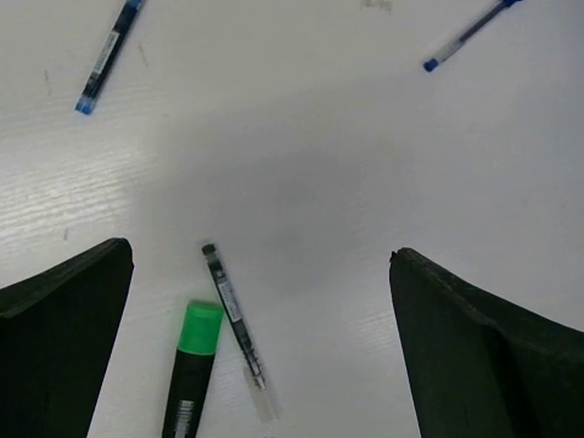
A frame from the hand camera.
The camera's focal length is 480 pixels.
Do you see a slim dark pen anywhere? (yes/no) yes
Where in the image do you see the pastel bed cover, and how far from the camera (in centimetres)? no pastel bed cover in view
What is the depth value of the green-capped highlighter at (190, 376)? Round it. approx. 33 cm
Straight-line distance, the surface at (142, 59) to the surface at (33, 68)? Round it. approx. 7 cm
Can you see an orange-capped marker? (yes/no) no
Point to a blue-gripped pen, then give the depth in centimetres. (493, 11), 37 cm
